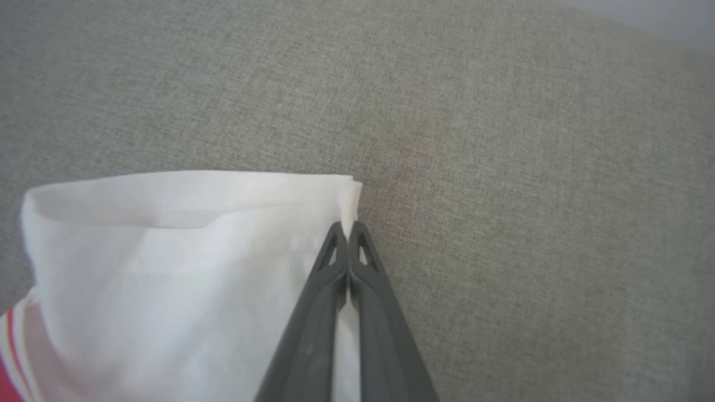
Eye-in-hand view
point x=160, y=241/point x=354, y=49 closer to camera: Point x=160, y=241
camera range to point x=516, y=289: 100 mm
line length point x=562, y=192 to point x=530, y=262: 33 mm
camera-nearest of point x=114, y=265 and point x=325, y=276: Point x=325, y=276
